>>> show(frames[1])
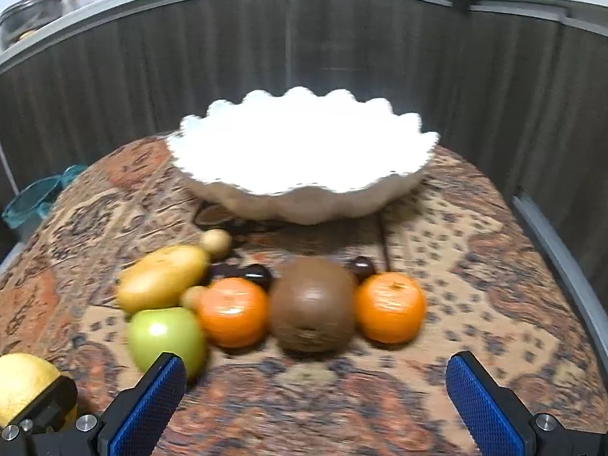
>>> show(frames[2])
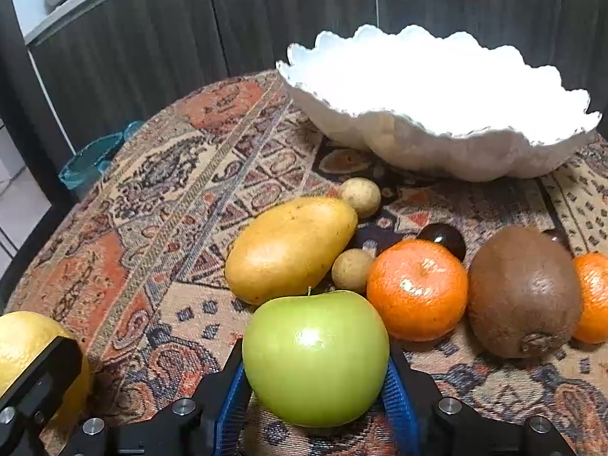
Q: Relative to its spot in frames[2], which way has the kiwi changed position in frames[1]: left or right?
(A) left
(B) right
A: A
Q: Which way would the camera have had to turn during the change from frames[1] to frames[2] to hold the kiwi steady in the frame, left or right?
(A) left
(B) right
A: B
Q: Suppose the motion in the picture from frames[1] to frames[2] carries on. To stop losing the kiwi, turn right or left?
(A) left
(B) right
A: B
